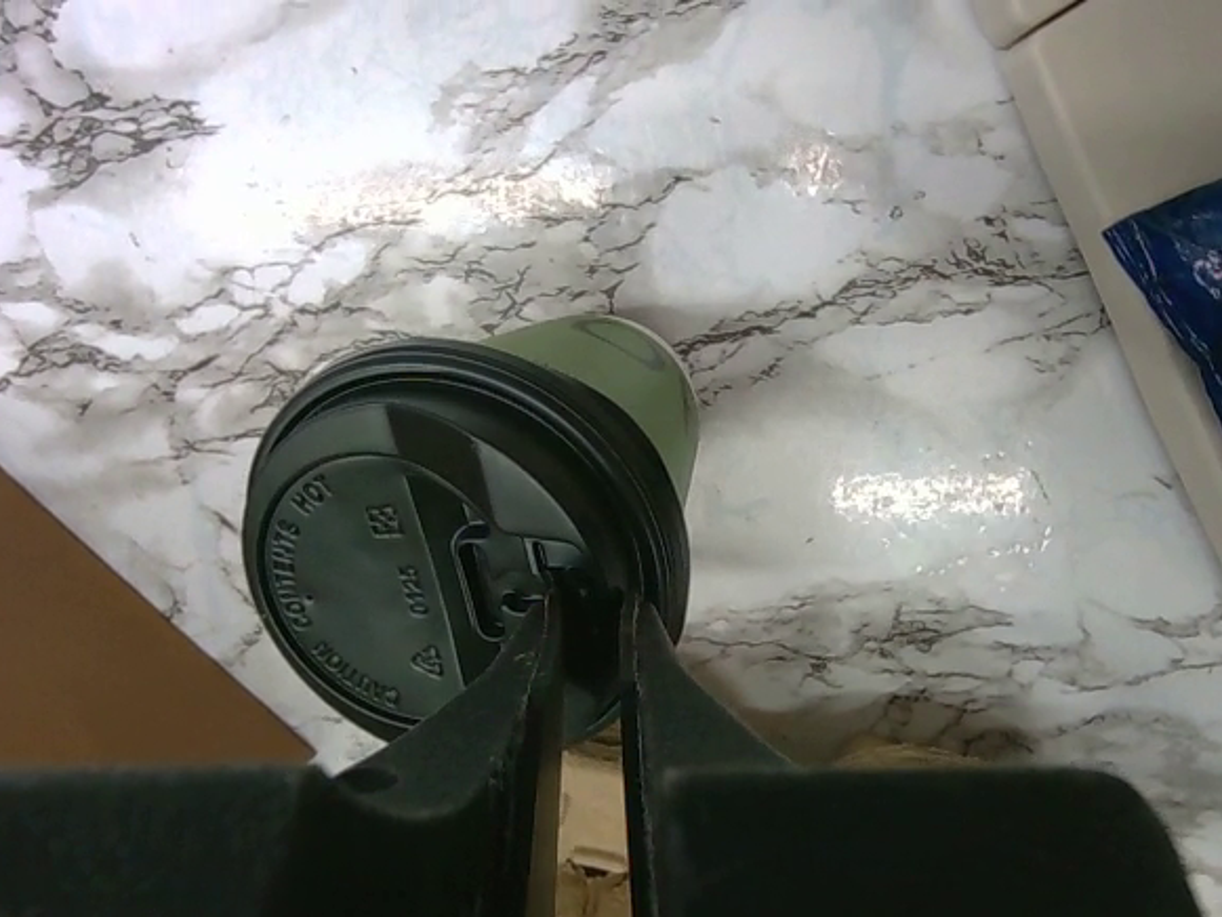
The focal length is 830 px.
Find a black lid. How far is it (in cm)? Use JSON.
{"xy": [436, 478], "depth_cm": 14.2}
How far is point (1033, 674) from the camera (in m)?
0.290
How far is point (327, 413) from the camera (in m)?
0.143
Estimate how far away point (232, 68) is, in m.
0.254
